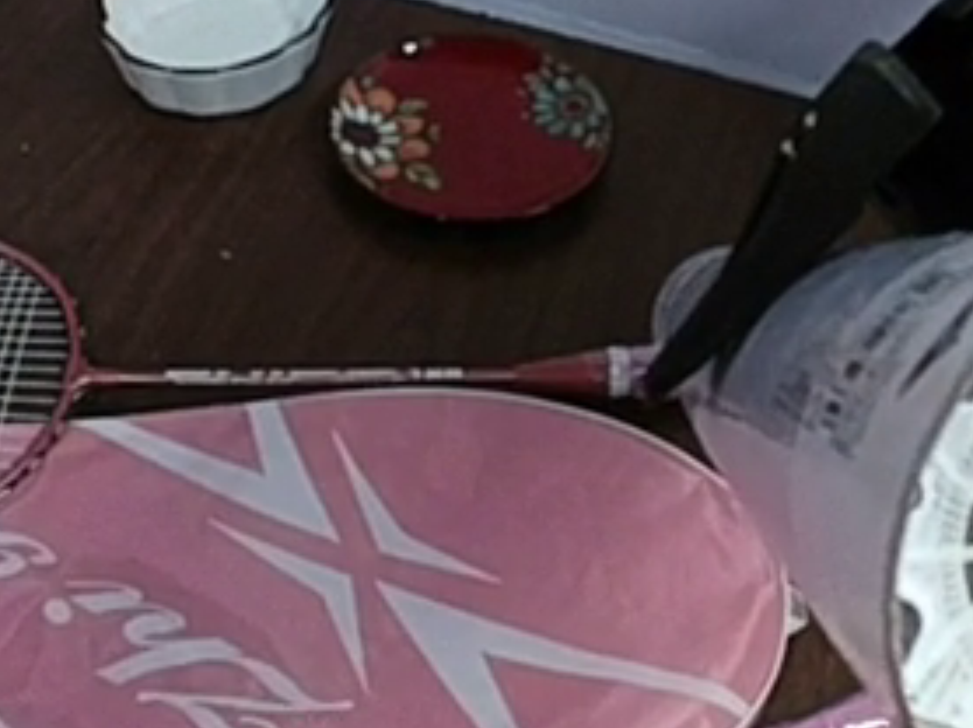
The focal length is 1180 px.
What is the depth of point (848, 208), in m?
0.22
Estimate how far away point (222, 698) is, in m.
0.38
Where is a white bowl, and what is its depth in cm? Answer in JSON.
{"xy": [215, 15], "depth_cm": 66.9}
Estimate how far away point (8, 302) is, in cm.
51.2
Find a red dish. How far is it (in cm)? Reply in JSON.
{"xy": [467, 127], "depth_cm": 66.0}
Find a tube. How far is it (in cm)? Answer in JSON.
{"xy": [862, 407], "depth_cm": 11.3}
